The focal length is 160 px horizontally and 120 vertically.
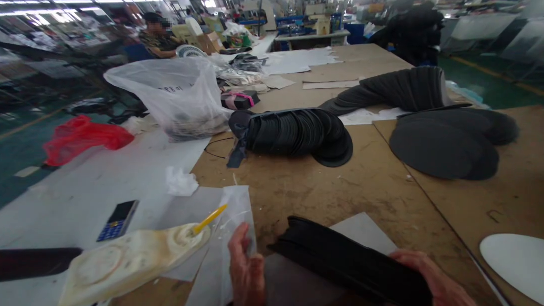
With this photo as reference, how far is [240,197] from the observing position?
1.605 feet

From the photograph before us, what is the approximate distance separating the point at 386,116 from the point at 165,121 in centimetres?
91.2

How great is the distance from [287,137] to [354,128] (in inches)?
13.02

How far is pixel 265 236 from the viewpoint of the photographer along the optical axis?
1.351 ft

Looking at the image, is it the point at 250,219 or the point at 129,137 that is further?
the point at 129,137

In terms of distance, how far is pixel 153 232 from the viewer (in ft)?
1.33

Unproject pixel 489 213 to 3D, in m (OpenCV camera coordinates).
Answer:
(0.532, 0.198, 0.301)

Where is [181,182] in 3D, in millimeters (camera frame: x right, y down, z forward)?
(-254, 112, 520)

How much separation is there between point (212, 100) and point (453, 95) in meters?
1.14

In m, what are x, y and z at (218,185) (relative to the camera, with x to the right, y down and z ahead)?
(-0.166, 0.135, 0.555)

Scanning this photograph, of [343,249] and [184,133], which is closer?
[343,249]

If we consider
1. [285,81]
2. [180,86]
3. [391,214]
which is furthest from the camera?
[285,81]

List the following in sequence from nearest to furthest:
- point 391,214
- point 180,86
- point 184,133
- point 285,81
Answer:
point 391,214, point 180,86, point 184,133, point 285,81

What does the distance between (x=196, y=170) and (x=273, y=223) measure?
1.234 ft

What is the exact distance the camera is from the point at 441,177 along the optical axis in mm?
373

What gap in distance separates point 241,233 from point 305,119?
0.43 meters

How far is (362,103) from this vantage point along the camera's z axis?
0.67 meters

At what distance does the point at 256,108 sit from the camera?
866mm

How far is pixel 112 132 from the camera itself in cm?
85.0

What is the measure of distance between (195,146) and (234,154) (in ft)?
0.81

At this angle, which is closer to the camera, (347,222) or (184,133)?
(347,222)

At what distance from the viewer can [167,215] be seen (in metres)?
0.52

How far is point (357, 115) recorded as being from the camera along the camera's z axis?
2.164ft
